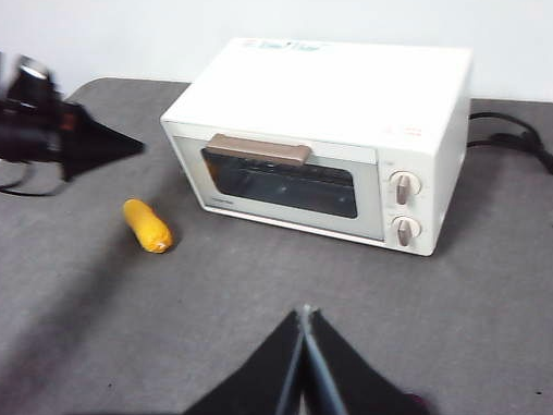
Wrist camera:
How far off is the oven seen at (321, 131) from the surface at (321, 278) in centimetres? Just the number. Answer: 21.4
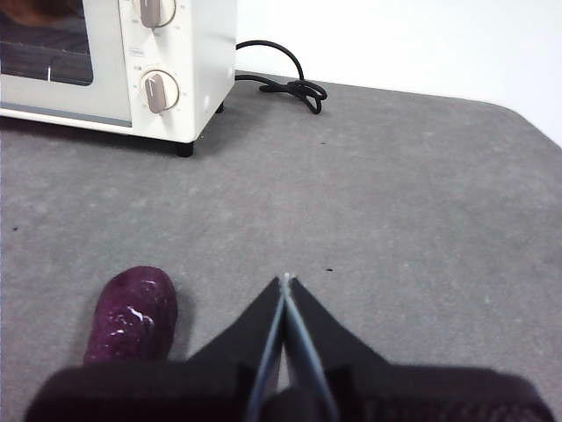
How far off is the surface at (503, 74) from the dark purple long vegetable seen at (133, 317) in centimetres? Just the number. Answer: 77.4
